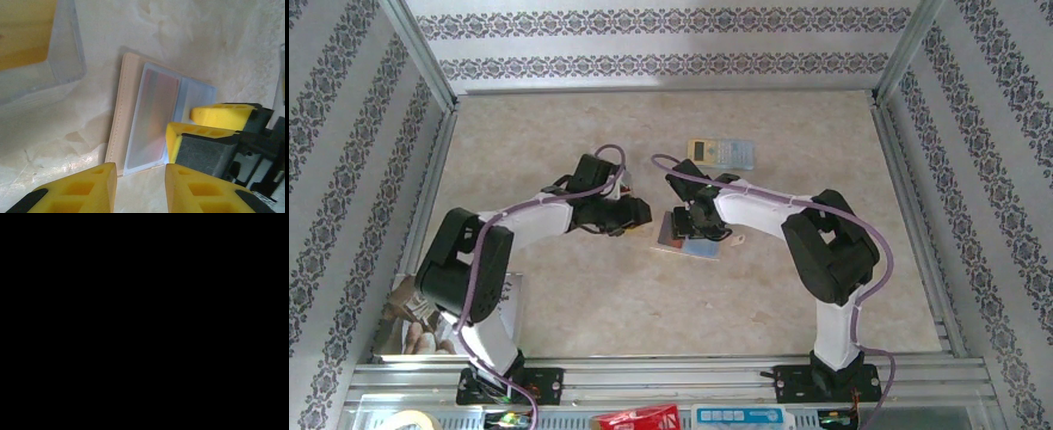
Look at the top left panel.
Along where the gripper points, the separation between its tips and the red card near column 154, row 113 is 0.074 metres.
